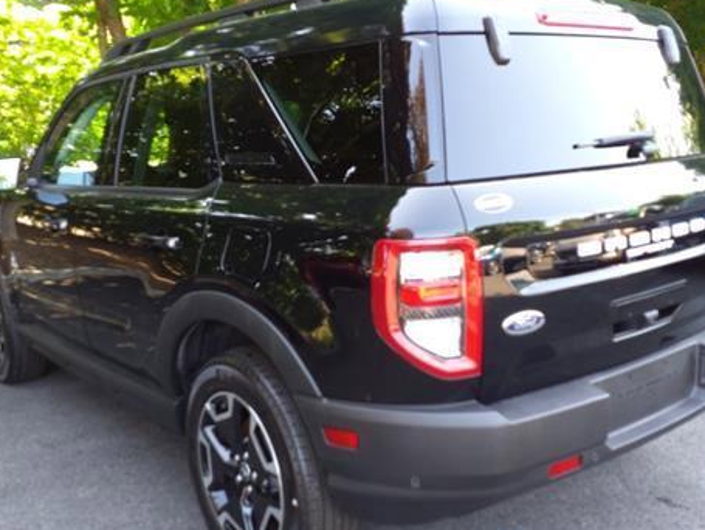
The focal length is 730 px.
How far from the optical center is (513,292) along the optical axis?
6.69ft

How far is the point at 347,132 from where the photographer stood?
2214mm

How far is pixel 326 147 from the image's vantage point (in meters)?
2.27

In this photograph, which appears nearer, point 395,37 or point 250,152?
point 395,37

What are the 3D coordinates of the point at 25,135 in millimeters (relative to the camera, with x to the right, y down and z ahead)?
(-5168, -2045, 11775)

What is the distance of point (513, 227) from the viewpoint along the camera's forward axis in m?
2.04

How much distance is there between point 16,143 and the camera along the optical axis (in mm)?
11365

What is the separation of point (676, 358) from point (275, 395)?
1362 millimetres

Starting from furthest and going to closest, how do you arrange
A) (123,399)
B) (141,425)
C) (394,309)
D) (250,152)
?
1. (141,425)
2. (123,399)
3. (250,152)
4. (394,309)

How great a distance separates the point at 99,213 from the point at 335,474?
1706 millimetres

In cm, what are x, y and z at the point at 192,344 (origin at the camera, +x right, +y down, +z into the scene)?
(-61, 31, 283)

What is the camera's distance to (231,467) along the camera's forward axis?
2.62 m

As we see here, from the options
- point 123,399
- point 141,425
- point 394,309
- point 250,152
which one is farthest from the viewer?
point 141,425

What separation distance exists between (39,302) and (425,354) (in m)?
2.66

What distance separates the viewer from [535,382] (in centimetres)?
215

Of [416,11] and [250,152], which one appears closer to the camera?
[416,11]

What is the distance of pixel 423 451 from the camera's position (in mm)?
1995

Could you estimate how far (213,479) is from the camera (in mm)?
2719

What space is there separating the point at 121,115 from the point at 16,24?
33.5 feet

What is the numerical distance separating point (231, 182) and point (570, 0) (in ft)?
4.31

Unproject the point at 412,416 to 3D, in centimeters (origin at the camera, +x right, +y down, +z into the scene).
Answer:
(17, 42, 200)

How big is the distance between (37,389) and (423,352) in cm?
334
